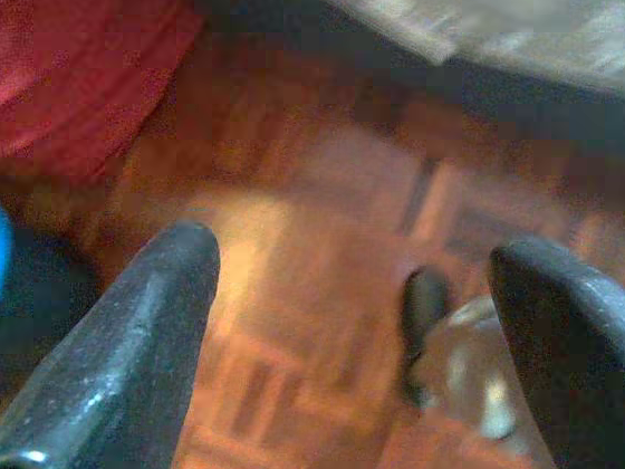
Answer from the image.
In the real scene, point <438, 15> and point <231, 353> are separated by 54 cm, point to point.
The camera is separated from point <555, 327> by 8 cm.
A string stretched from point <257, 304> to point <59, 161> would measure 33 cm.
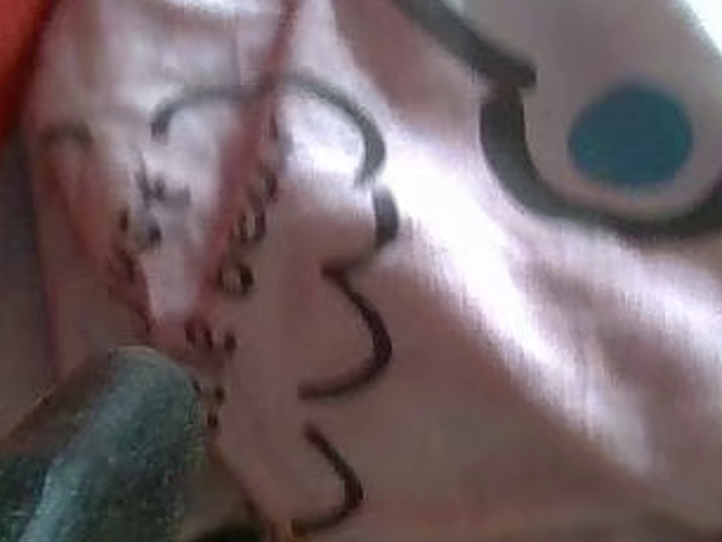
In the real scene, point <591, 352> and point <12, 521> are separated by 14 cm, point to point.
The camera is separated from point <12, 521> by 7 cm.
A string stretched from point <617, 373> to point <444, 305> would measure 4 cm.
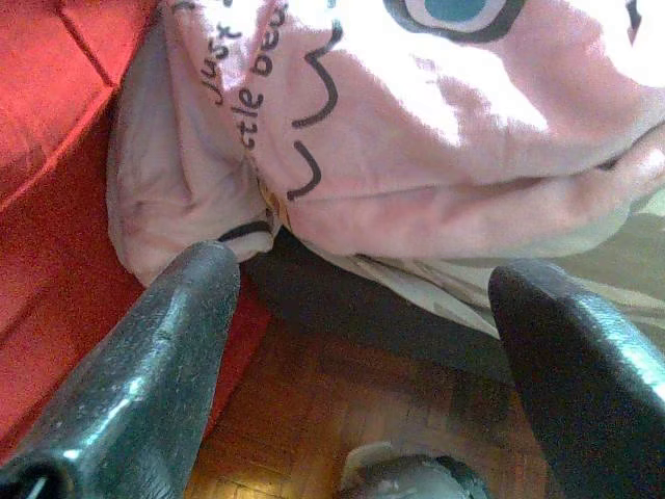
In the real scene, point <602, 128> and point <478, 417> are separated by 45 cm, point to point.
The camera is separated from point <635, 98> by 14 cm.
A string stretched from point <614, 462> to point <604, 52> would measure 15 cm.
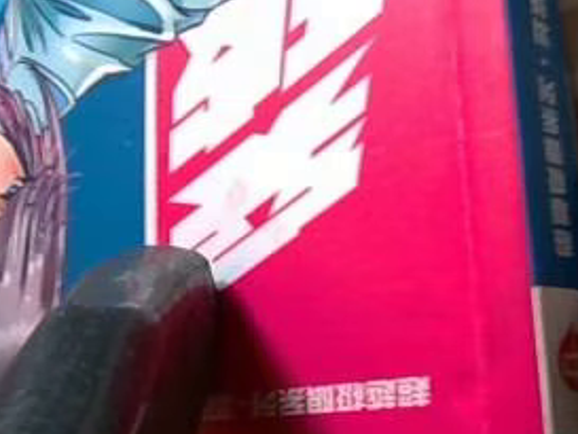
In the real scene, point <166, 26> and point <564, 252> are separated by 7 cm, point to point.
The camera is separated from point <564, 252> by 8 cm.
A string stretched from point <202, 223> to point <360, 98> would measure 3 cm.
